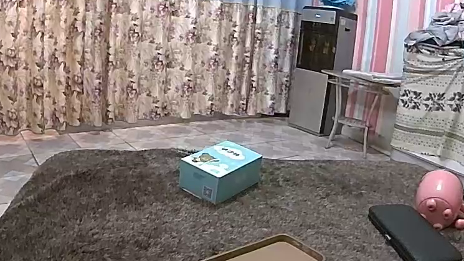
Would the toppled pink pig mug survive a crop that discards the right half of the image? no
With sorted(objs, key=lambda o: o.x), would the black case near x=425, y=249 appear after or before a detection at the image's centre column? after
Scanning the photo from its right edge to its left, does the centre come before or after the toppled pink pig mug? after
